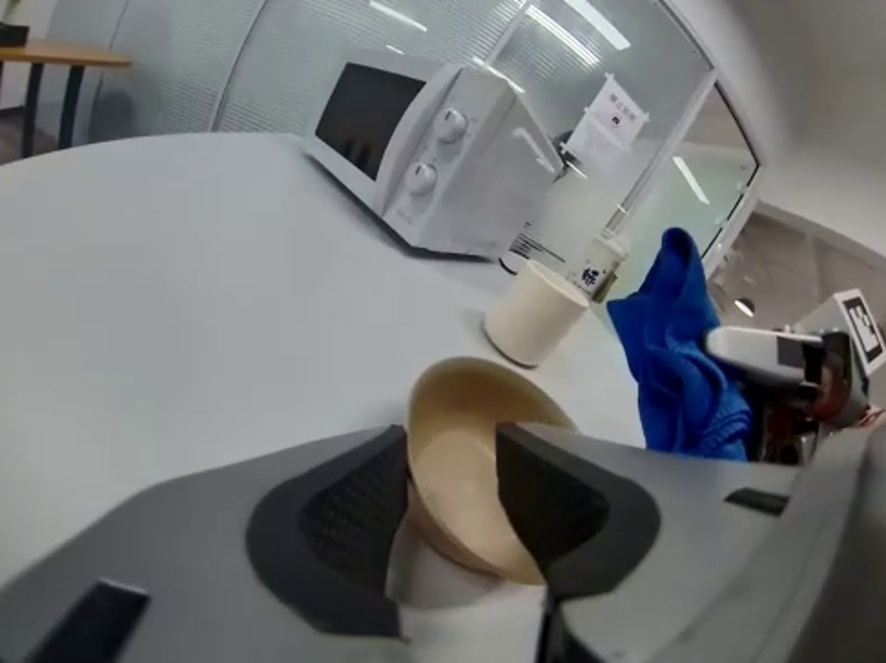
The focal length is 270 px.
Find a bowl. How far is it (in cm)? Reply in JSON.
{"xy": [469, 414], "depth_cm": 16.7}
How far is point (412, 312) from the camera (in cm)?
26.5
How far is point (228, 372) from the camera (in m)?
0.126
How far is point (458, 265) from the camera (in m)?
0.445
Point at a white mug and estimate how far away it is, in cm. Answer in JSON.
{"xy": [529, 321], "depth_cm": 26.1}
